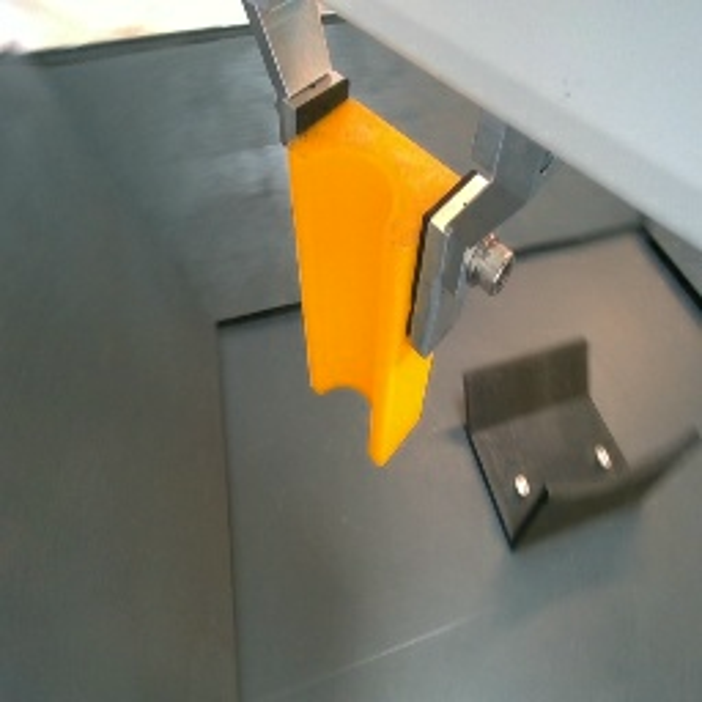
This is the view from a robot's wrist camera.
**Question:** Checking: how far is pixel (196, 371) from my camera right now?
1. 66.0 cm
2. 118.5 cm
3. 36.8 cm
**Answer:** 3

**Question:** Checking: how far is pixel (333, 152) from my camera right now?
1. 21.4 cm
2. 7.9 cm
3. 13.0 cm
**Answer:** 3

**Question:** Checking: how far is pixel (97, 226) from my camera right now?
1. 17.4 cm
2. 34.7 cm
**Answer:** 2

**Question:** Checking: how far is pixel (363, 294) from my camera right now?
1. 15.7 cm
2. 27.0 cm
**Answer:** 1

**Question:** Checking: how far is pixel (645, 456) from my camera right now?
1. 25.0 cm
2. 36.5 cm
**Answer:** 2

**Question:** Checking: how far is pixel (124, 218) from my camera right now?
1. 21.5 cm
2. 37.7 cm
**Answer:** 2

